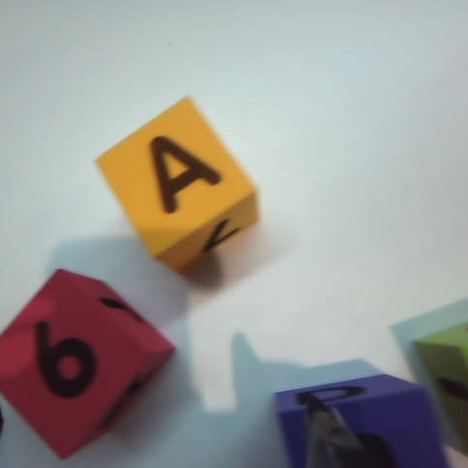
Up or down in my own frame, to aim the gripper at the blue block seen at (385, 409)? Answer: down
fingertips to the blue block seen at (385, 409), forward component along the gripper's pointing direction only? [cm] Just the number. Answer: 3.7
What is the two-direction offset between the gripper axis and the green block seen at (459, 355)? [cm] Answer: 10.0 right / 3.1 down
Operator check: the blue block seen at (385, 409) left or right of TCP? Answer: right
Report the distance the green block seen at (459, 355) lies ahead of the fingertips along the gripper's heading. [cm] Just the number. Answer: 5.0
